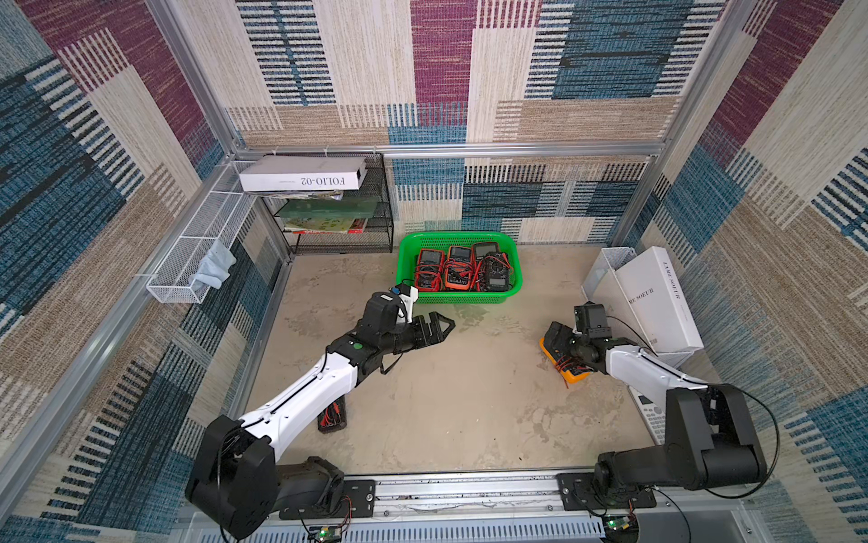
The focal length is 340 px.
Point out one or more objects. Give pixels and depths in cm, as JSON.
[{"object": "red multimeter tilted left", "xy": [430, 263], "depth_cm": 108.3}, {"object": "red ANENG multimeter", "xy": [482, 250], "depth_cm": 108.5}, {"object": "black wire shelf rack", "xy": [380, 232], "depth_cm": 103.4}, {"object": "green book on shelf", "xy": [312, 214], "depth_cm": 95.5}]
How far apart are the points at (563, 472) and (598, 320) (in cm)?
35.7
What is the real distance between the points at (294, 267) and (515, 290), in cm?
75.7
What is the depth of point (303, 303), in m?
1.091
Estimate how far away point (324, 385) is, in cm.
52.1
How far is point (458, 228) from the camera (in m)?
1.212
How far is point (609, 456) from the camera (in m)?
0.672
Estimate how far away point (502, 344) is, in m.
1.004
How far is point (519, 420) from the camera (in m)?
0.860
